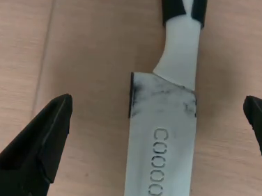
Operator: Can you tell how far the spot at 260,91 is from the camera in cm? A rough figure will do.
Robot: 19 centimetres
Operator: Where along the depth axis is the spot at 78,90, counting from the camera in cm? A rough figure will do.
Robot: 19 centimetres
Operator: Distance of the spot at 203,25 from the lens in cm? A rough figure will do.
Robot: 18 centimetres
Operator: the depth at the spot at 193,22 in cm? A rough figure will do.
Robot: 18 centimetres
